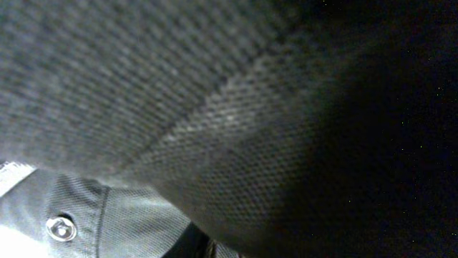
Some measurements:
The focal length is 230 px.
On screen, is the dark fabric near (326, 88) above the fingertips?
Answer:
yes
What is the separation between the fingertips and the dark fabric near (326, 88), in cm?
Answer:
6.2 centimetres
